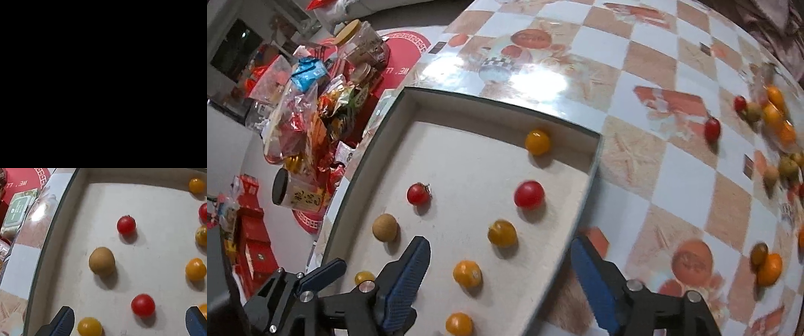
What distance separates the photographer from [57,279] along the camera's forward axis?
17.4 centimetres

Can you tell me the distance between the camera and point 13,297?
17.8cm

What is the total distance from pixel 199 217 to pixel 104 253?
0.128 m

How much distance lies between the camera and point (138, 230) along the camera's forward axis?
184 millimetres

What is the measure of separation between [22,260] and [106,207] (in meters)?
0.123

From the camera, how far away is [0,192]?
41.1 cm

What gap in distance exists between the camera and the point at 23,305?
0.566 feet

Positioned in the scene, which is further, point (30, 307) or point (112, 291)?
point (112, 291)

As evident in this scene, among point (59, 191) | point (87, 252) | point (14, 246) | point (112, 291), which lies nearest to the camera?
point (112, 291)

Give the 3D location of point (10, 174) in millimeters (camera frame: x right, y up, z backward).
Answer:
(-406, 326, -589)

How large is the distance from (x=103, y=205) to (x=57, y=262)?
8.9 cm

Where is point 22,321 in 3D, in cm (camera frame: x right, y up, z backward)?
(-9.5, -7.6, -16.5)

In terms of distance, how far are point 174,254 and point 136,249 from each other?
41 mm

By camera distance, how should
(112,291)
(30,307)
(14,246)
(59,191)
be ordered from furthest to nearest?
(59,191)
(14,246)
(112,291)
(30,307)

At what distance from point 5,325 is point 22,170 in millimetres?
625

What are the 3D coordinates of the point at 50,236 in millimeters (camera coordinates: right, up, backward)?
(-53, 16, -163)

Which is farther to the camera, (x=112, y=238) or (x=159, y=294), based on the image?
(x=112, y=238)

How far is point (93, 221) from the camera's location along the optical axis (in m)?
0.197

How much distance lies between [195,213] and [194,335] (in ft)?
0.516

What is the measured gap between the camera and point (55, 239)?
0.569 ft

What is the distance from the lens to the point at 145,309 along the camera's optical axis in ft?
0.446

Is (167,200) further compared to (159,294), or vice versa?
(167,200)

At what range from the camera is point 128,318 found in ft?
0.484
